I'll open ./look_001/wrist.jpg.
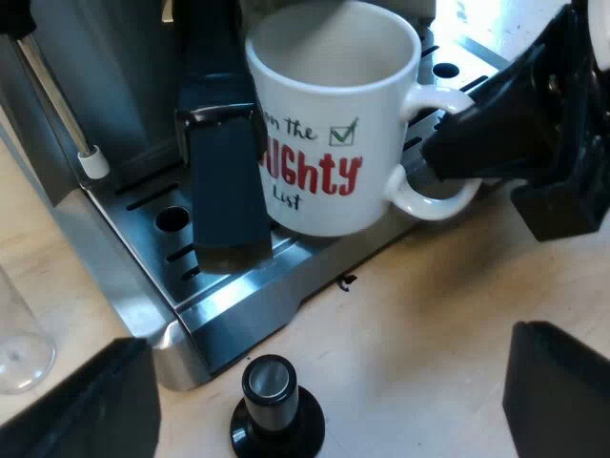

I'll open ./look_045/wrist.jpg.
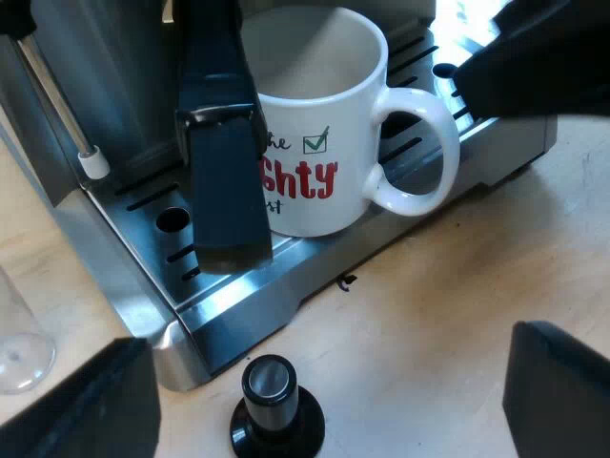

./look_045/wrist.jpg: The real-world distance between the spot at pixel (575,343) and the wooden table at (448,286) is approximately 0.267 m.
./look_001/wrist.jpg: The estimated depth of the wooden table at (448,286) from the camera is 0.368 m.
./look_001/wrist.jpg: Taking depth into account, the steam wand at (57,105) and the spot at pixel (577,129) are 0.234 m apart.
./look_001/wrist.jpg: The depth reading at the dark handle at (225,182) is 0.158 m.
